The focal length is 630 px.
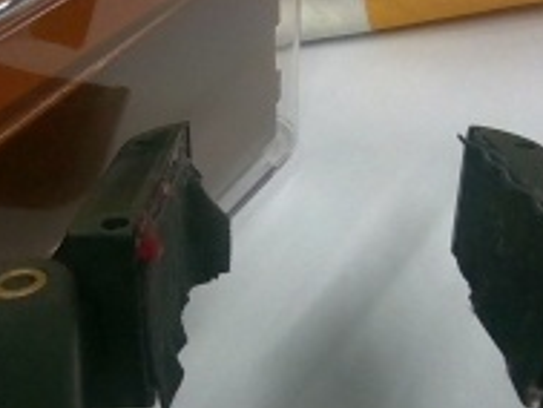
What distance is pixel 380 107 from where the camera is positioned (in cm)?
17.3

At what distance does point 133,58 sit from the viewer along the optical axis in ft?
0.322

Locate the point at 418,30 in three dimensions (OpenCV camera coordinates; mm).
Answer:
(46, -55, 194)

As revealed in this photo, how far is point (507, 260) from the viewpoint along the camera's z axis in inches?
3.26

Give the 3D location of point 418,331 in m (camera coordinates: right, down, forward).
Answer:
(0.030, 0.026, 0.132)

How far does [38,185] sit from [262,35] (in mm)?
54

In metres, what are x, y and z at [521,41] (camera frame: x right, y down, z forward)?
(0.077, -0.050, 0.190)

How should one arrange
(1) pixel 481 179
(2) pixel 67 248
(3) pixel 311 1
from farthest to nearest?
1. (3) pixel 311 1
2. (1) pixel 481 179
3. (2) pixel 67 248

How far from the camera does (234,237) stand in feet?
0.485

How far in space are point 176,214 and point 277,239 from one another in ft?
0.213

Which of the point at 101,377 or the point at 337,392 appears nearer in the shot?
the point at 101,377

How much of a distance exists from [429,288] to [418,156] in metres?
0.039

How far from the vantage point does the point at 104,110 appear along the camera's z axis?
0.097 m

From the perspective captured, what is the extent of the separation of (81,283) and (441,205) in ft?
0.343

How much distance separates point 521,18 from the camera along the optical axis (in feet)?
0.645

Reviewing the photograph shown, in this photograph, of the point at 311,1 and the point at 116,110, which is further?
the point at 311,1

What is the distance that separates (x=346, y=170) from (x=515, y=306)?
0.082 m

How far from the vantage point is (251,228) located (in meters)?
0.149

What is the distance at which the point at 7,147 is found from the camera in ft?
0.282

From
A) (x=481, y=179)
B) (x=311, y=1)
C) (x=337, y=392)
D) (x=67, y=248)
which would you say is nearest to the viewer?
(x=67, y=248)

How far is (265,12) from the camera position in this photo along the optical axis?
4.71 inches

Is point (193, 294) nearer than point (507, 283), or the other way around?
point (507, 283)

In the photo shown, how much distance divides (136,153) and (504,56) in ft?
0.451
